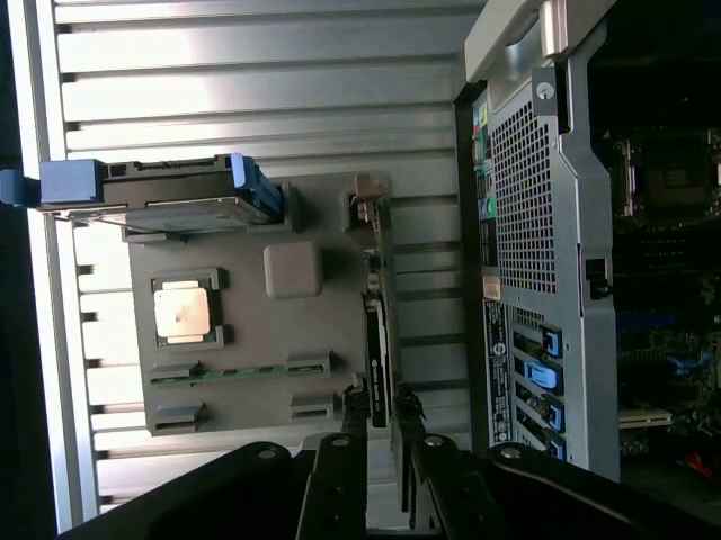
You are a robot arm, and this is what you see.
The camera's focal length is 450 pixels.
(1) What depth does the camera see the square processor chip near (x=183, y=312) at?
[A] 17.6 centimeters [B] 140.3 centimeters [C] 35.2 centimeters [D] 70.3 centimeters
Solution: C
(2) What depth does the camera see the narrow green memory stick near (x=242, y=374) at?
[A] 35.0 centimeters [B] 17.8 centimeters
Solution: A
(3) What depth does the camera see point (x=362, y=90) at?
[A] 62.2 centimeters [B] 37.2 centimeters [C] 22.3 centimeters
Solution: B
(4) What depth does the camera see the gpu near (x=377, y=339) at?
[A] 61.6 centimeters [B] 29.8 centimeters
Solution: B
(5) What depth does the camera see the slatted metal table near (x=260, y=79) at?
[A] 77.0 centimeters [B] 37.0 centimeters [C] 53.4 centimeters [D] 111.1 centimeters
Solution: B
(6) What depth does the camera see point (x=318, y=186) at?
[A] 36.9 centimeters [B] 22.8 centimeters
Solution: A
